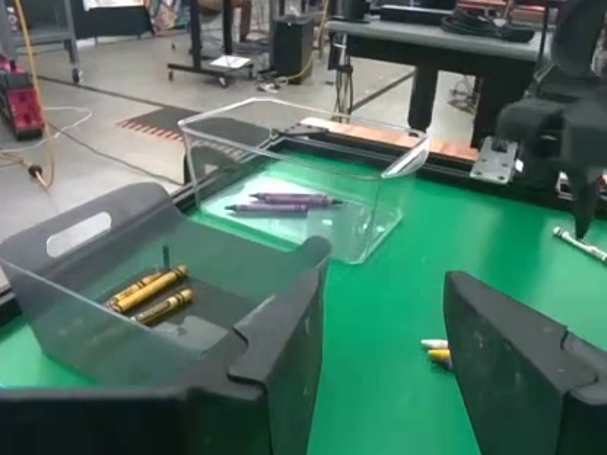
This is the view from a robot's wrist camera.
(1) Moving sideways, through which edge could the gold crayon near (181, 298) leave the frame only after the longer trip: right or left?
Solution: right
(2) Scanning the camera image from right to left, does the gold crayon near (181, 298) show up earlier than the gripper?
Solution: no
